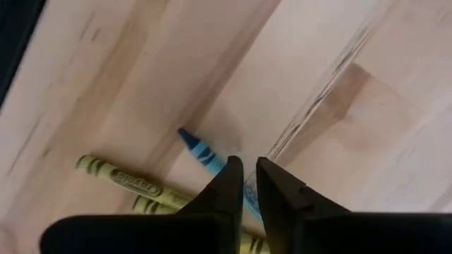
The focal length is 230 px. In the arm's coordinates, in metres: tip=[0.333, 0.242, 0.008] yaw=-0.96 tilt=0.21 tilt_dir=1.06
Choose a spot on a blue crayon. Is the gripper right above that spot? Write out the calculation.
Blue crayon: at (201, 149)
Spot straight below the gripper: (252, 157)
Gap right in the image ≈ -0.027 m
Gap up in the image ≈ 0.005 m
Image right, in the arm's axes = (cos(yaw), sin(yaw)) = (cos(-0.96), sin(-0.96)) = (0.574, -0.819)
Image up, in the arm's axes = (-sin(yaw), cos(yaw)) = (0.819, 0.574)
Move = gap right × image right + gap up × image up = -0.027 × (0.574, -0.819) + 0.005 × (0.819, 0.574) = (-0.011, 0.025) m
New position = tip + move = (0.333, 0.242) + (-0.011, 0.025) = (0.322, 0.267) m
Distance to move = √((-0.011)² + 0.025²) = 0.027 m
Lined up (within 0.02 m)? 0.027 ≥ 0.02, so no
